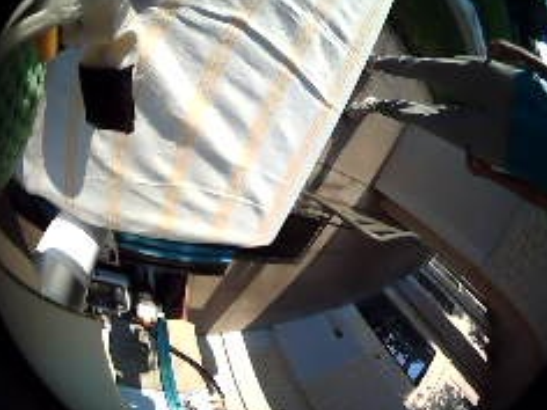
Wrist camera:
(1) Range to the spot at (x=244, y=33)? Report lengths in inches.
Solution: 4
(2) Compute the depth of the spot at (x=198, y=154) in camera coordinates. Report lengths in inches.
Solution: 6
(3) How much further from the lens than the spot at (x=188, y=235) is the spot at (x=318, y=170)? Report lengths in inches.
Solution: 39
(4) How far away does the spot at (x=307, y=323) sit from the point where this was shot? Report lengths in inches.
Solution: 126
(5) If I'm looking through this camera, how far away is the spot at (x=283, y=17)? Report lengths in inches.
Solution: 4
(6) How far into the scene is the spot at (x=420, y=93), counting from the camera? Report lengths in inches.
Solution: 44
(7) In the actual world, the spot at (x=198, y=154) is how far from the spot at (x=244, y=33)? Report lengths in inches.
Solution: 5
